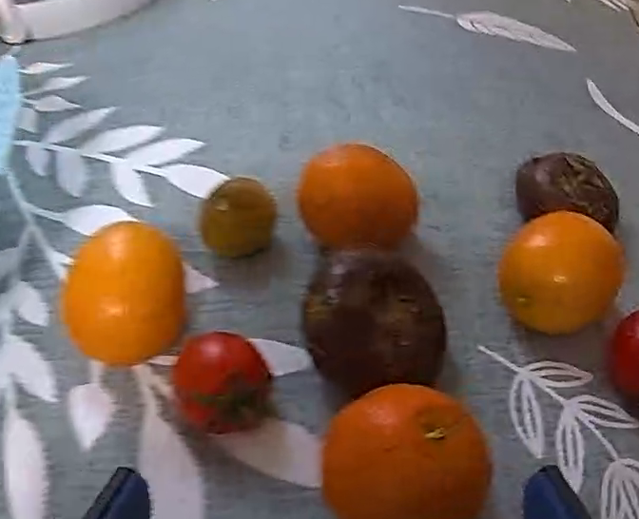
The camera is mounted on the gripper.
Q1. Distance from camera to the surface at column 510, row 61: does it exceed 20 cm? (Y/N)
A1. Y

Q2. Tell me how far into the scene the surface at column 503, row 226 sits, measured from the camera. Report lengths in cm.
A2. I'd say 21.1 cm.

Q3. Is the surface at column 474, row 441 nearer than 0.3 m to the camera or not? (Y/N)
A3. Y

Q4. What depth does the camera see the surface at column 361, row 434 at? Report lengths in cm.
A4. It's 12.1 cm away.

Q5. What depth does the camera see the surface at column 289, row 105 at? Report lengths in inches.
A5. The depth is 10.5 in.

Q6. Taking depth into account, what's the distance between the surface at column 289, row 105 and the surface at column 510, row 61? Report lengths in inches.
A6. Around 5.1 in, point to point.

